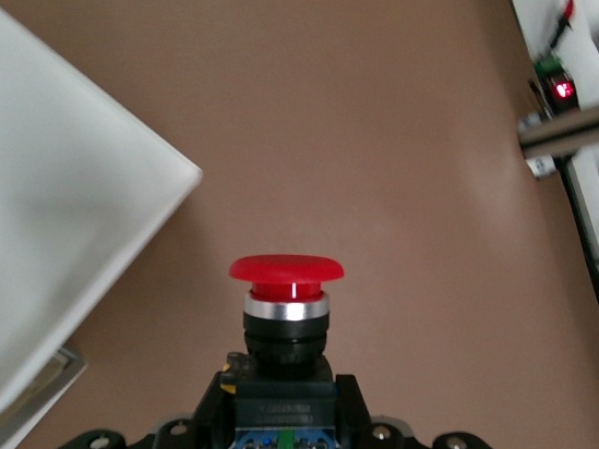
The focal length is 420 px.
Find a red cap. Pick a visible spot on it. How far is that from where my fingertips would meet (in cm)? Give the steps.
Where the fingertips would meet: at (289, 398), depth ~ 16.4 cm
Red cap: at (286, 278), depth ~ 13.8 cm
Ahead = object depth - fingertip depth = 13.8 - 16.4 = -2.6 cm
Right of the fingertips ~ 0.1 cm
Down from the fingertips ~ -4.9 cm
Distance = sqrt(ahead**2 + right**2 + down**2) = sqrt((-2.6)**2 + 0.1**2 + (-4.9)**2) = 5.5 cm
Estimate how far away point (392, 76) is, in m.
0.494
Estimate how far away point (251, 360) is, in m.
0.147
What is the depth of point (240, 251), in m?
0.470
